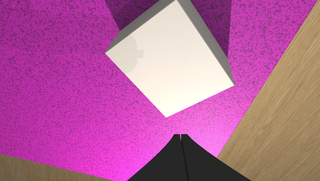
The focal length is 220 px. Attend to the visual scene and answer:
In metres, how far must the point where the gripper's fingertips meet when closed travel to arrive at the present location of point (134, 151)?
0.372

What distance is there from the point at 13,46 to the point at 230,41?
13.53 inches

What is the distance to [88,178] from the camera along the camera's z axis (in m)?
2.204

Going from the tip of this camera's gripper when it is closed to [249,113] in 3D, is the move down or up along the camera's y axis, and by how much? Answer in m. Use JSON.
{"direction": "down", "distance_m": 0.121}

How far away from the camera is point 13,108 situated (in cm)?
44.8

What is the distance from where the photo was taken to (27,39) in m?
0.346

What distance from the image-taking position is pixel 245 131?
1.558 metres

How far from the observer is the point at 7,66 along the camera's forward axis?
1.258ft

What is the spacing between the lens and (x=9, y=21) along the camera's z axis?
332 mm

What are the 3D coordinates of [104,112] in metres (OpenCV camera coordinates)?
(-0.108, 0.043, 0.423)

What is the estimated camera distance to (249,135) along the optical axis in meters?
1.577

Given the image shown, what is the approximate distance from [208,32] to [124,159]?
0.356m

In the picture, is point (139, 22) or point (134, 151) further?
point (134, 151)

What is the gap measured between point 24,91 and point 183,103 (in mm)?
316

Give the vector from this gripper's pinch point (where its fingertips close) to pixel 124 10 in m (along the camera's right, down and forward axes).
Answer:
(-0.062, -0.140, 0.164)

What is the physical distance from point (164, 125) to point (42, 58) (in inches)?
9.70

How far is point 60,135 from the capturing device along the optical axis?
1.582 feet

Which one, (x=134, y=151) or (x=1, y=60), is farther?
(x=134, y=151)

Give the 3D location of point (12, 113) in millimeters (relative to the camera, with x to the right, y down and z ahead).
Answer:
(-311, 49, 459)

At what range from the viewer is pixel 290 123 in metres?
1.462

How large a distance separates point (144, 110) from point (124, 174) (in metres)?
0.229

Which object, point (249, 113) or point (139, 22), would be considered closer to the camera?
point (139, 22)

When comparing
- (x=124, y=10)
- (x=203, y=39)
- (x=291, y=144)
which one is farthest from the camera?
(x=291, y=144)

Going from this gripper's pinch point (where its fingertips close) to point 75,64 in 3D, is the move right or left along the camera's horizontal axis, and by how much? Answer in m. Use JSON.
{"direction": "left", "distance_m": 0.153}

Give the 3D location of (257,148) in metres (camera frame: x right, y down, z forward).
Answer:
(0.736, 0.434, 1.641)

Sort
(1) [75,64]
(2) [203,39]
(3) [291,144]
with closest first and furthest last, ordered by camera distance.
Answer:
(2) [203,39], (1) [75,64], (3) [291,144]

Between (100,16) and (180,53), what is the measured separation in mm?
137
